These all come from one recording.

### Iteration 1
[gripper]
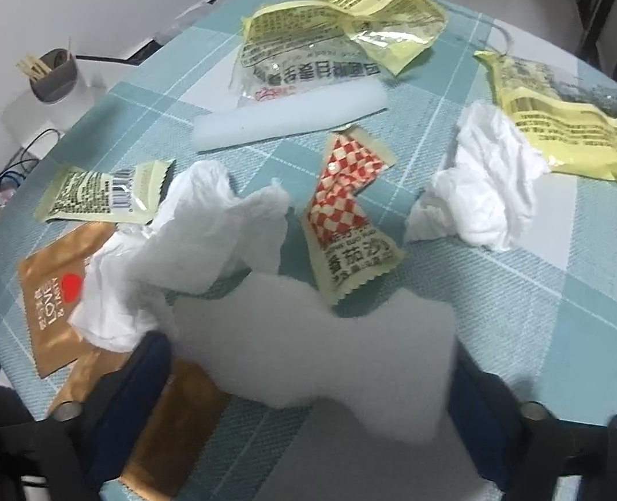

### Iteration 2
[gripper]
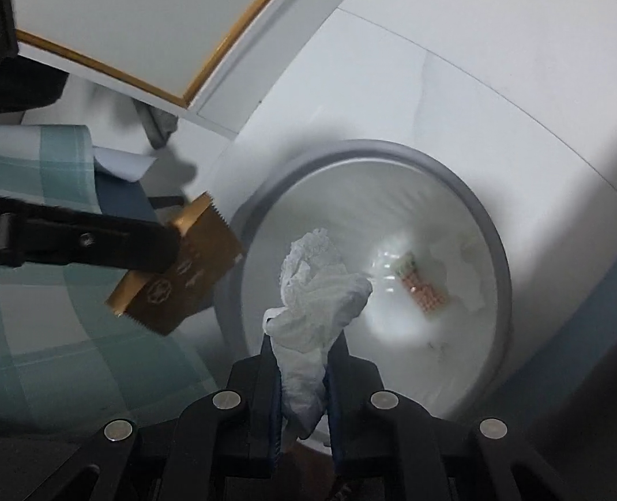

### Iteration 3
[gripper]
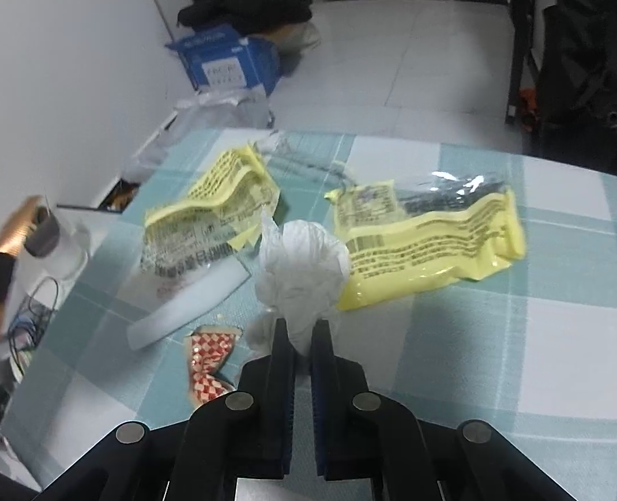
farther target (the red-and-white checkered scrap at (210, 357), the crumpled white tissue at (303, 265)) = red-and-white checkered scrap
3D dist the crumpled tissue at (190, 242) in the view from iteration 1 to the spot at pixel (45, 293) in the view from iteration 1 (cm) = 9
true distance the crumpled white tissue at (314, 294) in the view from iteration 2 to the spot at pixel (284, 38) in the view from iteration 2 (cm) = 53
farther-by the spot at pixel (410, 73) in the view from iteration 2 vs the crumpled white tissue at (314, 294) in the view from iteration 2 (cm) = 33
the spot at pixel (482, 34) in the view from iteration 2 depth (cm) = 39
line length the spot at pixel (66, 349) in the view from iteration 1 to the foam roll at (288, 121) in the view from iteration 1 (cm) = 15
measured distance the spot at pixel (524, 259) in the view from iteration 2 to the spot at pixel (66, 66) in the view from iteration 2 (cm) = 60
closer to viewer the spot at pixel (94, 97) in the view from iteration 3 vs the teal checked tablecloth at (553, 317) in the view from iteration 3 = teal checked tablecloth at (553, 317) in the view from iteration 3
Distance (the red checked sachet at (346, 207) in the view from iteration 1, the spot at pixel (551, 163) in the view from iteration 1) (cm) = 11
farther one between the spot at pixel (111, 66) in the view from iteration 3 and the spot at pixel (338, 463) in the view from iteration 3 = spot at pixel (111, 66) in the view from iteration 3
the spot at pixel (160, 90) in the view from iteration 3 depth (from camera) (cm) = 110
